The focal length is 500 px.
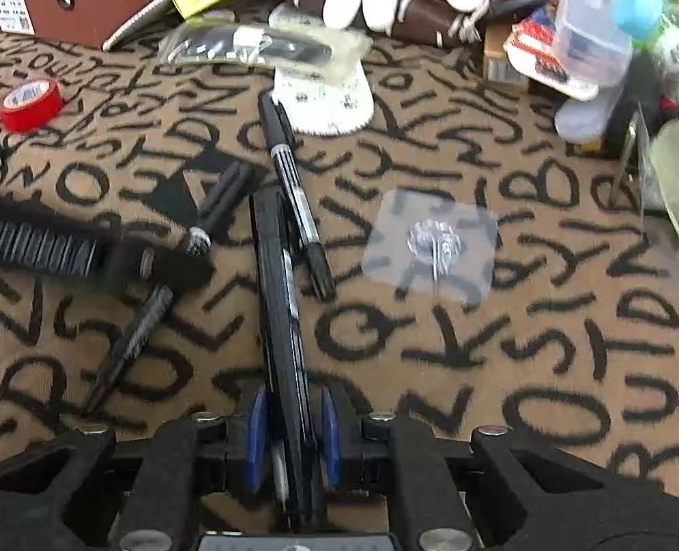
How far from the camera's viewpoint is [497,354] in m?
0.192

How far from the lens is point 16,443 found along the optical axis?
0.524 ft

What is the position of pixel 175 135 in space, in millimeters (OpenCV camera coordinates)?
(-94, -82, 279)

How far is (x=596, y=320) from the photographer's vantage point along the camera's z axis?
201 millimetres

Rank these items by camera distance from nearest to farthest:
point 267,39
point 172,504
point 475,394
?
point 172,504
point 475,394
point 267,39

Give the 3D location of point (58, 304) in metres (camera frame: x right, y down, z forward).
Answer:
(-0.124, 0.013, 0.202)

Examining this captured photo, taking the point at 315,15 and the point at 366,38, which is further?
the point at 315,15

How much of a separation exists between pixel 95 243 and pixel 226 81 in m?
0.234

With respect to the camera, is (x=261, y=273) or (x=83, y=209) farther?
(x=83, y=209)

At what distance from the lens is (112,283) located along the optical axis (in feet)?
0.403

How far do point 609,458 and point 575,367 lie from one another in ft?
0.133

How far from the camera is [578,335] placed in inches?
7.75

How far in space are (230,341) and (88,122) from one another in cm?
20.2

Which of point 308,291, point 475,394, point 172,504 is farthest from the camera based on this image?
point 308,291

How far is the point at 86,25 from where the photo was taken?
1.155 feet

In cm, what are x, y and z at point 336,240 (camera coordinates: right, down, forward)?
(-0.1, -1.6, 22.9)

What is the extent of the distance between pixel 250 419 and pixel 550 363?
13.4 cm

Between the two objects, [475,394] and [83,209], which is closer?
[475,394]

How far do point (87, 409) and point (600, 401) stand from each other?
0.645ft

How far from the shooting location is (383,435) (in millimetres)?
98

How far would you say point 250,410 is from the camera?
10.8cm

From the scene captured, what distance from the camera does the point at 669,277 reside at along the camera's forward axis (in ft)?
0.706

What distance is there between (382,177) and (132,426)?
167 millimetres
